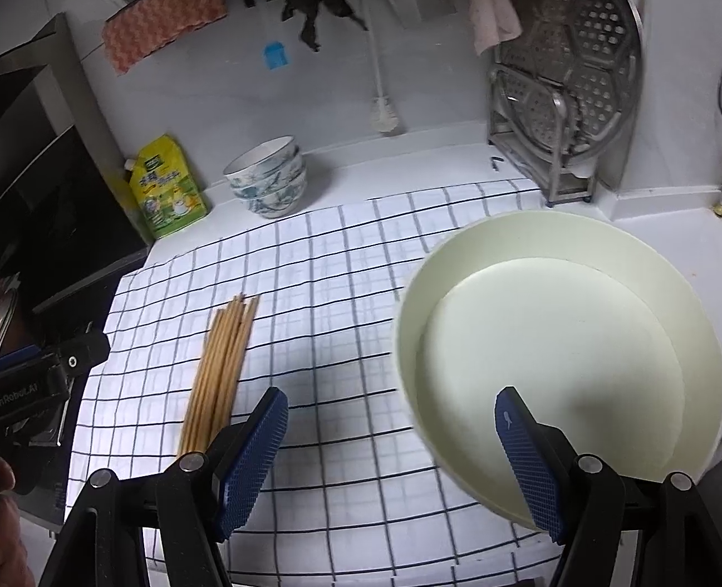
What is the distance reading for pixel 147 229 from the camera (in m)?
0.563

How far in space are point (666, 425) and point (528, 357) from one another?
14.9 cm

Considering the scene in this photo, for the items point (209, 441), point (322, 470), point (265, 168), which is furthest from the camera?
point (265, 168)

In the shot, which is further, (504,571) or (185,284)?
(185,284)

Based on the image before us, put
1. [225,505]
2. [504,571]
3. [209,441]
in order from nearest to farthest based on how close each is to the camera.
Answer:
[225,505], [504,571], [209,441]

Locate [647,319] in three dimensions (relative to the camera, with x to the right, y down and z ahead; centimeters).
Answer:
(28.3, 2.2, 25.2)

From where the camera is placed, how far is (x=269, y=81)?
46.1cm

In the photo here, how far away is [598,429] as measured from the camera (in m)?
0.207

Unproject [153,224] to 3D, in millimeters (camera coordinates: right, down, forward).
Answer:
(-404, -138, 567)

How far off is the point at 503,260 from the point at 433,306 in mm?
96

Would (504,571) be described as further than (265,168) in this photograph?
No

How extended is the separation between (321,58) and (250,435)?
21.33 inches

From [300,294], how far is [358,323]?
87mm

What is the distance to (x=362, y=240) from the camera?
1.431ft

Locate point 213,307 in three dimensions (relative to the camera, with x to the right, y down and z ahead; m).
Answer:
(-0.193, 0.016, 0.419)

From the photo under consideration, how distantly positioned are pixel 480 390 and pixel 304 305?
21.6 cm

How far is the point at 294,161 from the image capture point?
1.506 feet

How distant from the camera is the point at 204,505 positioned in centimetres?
6.3

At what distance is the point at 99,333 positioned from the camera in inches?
6.00

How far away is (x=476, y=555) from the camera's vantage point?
187 millimetres

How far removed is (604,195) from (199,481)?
52.5 centimetres

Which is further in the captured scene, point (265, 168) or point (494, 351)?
point (265, 168)

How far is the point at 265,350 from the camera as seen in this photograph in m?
0.356
